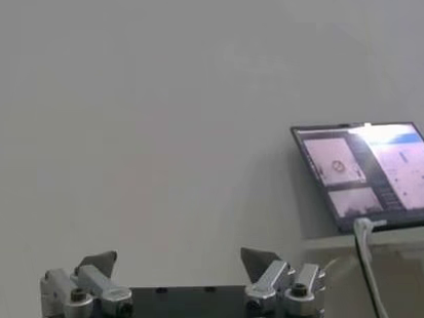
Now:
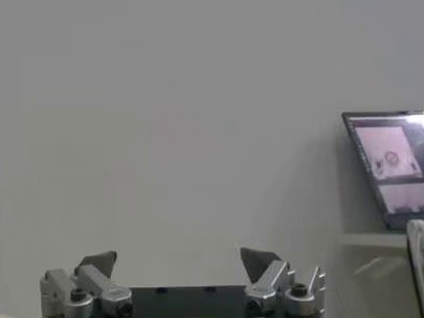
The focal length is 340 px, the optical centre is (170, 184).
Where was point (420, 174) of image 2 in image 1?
[364, 180]
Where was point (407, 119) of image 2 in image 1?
[348, 131]
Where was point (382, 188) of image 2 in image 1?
[331, 194]
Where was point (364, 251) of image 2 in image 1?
[322, 256]
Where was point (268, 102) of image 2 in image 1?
[221, 120]
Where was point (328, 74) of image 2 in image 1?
[274, 93]
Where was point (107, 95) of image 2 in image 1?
[64, 120]
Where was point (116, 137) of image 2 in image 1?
[75, 160]
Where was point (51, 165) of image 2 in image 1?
[9, 191]
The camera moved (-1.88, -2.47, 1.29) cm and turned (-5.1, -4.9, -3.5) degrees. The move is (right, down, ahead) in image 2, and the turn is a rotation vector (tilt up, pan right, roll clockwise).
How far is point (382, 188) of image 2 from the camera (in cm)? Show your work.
Match in image 1: (331, 194)
Lens distortion: small
With the camera's turn undone = (331, 194) rotated by (5.1, 4.9, 3.5) degrees = (368, 175)
Parallax in x = 368 − 382 = -14 px
Pixels from centre = 368 − 170 = 198 px
Depth = (focal length × move right − pixels from centre × move ahead) ÷ parallax = (340 × (-1.88) − 198 × 1.29) ÷ (-14) = (-639.2 − 255.42) ÷ (-14) = -894.62 ÷ (-14) = 63.9 cm
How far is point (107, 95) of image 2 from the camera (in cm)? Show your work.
Match in image 1: (64, 120)
Lens distortion: small
With the camera's turn undone = (64, 120) rotated by (5.1, 4.9, 3.5) degrees = (98, 84)
Parallax in y = 84 − 95 = -11 px
Pixels from centre = 84 − 184 = -100 px
Depth = (focal length × move down − pixels from centre × move ahead) ÷ parallax = (340 × (-2.47) − (-100) × 1.29) ÷ (-11) = (-839.8 − (-129)) ÷ (-11) = -710.8 ÷ (-11) = 64.6 cm
